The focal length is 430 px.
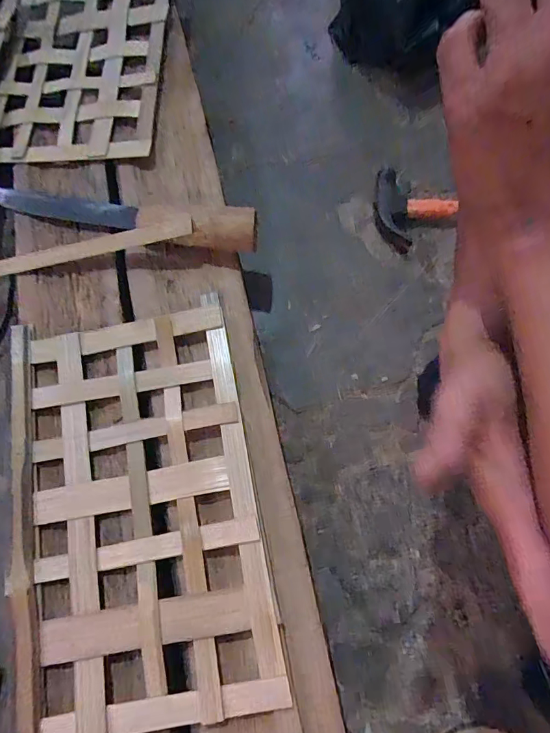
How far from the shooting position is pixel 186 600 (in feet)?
1.13

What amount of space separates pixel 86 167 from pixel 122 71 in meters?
0.15

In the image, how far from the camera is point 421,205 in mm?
543

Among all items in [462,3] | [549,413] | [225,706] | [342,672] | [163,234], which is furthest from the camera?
[462,3]

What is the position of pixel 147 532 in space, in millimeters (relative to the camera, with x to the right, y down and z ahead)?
(-111, 146, 367)

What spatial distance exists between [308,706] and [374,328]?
368mm

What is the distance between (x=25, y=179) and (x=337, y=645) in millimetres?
611

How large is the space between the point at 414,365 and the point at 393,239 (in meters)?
0.17

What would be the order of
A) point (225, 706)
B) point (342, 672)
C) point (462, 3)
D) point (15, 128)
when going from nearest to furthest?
point (225, 706)
point (342, 672)
point (15, 128)
point (462, 3)

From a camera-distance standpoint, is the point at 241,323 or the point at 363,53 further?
the point at 363,53

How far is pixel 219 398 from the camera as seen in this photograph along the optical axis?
0.41 metres

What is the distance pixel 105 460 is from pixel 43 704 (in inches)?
7.66

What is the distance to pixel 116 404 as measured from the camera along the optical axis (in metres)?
0.41

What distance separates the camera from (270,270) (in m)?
0.53

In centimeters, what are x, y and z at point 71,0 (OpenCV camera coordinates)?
(-27.7, -49.6, 60.0)

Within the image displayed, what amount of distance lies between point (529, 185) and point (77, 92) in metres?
0.56

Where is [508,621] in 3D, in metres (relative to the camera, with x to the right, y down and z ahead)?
(0.212, 0.233, 0.392)

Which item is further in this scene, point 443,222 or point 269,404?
point 443,222

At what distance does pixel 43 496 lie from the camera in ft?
1.24

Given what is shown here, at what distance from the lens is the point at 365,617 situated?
402 millimetres

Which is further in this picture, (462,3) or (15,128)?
(462,3)

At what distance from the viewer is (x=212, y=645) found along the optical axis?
33.4 centimetres

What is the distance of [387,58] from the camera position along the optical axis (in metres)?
0.62
